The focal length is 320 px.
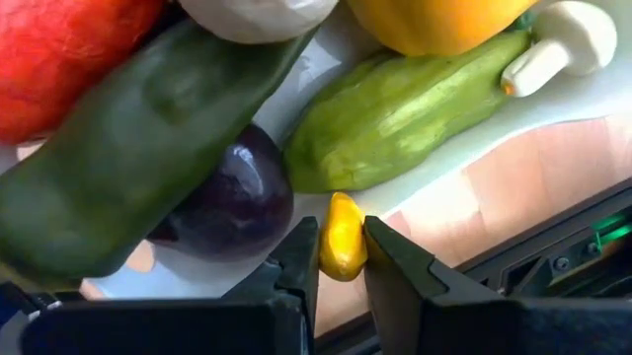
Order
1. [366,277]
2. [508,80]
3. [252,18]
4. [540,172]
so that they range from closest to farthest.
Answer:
[252,18] → [366,277] → [508,80] → [540,172]

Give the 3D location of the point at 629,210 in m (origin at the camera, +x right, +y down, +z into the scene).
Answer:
(0.195, 0.020, 0.197)

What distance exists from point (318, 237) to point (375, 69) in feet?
0.236

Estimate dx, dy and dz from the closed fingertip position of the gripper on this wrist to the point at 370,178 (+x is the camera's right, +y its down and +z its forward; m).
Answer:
(0.012, -0.018, 0.019)

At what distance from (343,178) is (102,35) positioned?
0.283 ft

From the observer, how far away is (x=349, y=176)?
4.92 inches

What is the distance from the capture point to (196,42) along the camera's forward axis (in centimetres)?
7.3

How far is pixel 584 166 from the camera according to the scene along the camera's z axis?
0.667ft

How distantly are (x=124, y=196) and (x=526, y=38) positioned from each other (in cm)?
14.7

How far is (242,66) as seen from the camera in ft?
0.252

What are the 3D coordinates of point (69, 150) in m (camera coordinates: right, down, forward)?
(-0.056, -0.006, 0.073)

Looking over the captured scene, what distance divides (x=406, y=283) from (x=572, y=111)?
0.112 meters

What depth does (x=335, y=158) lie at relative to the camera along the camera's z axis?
12.3 cm

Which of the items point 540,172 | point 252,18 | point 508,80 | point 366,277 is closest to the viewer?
point 252,18

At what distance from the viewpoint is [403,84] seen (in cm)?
12.1

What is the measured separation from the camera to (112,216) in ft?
0.253

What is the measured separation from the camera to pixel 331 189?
129 millimetres

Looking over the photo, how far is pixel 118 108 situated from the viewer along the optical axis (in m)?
0.071

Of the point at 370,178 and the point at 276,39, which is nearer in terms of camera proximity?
the point at 276,39

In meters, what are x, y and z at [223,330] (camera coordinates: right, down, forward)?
(-0.010, 0.017, 0.035)

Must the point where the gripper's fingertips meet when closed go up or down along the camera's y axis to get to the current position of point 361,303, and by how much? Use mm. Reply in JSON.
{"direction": "down", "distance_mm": 62}

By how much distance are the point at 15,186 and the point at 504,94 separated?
0.160 m

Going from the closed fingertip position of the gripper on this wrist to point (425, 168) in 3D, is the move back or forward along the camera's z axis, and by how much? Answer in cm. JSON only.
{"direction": "forward", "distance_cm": 2.9}

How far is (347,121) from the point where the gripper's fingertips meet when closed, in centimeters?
4.2

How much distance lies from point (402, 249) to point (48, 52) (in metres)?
0.093

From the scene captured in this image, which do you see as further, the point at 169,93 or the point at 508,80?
the point at 508,80

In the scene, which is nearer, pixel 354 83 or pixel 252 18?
pixel 252 18
